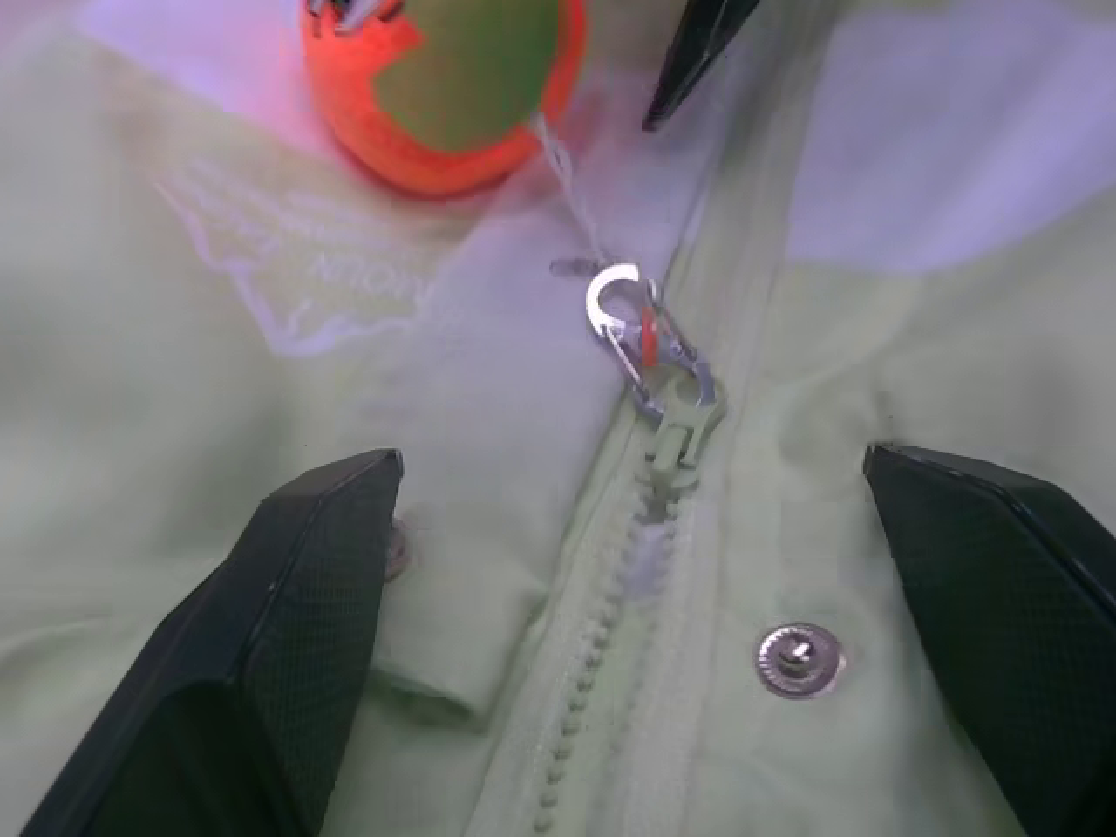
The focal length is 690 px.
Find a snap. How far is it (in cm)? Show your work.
Position in the image: (801, 656)
Edges: (755, 660), (843, 660)
Apparent size = 843 - 755 = 88 px
Real size ≈ 1.1 cm
Distance = focal length · real size / apparent size = 690 · 1.1 / 88 = 8.6 cm
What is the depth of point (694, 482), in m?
0.105
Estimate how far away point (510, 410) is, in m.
0.113
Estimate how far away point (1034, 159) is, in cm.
12.4
